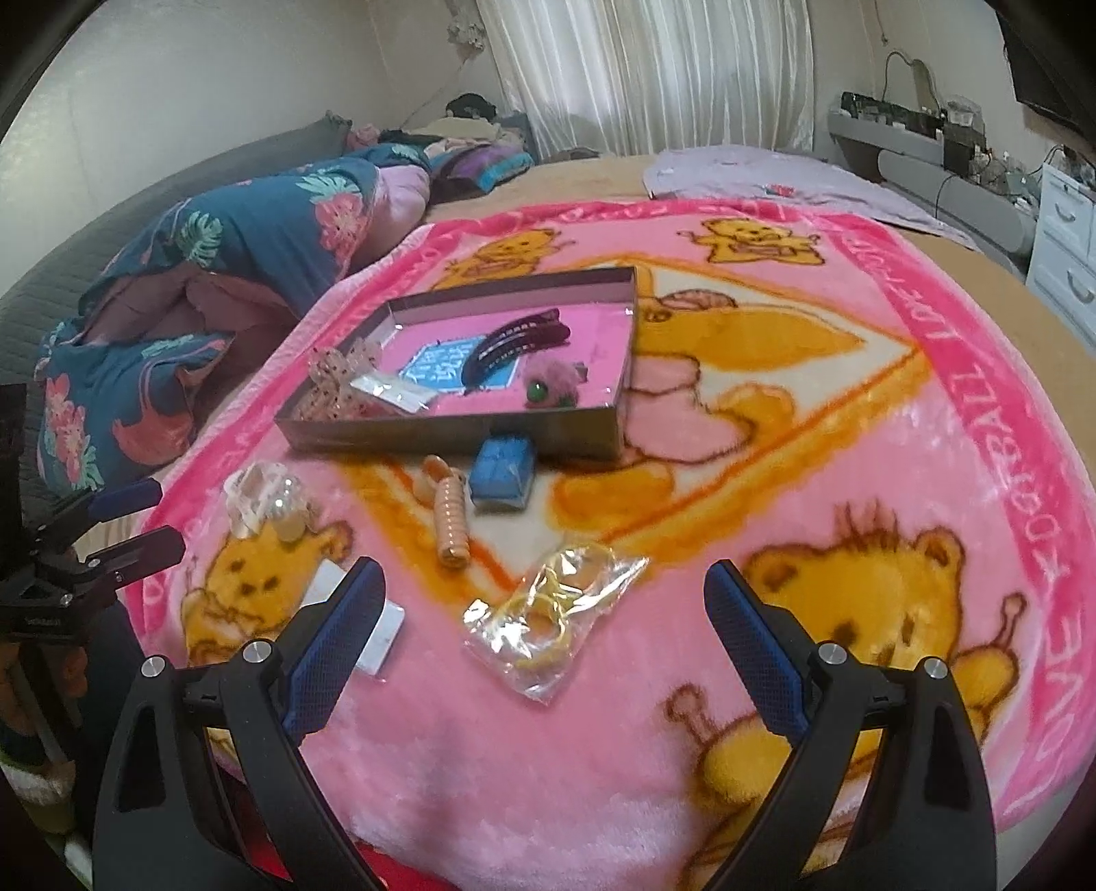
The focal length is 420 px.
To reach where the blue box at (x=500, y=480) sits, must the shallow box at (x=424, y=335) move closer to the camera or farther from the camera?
closer
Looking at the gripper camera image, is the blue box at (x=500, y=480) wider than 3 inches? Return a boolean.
false
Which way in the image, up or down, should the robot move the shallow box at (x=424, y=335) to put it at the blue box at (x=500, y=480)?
down
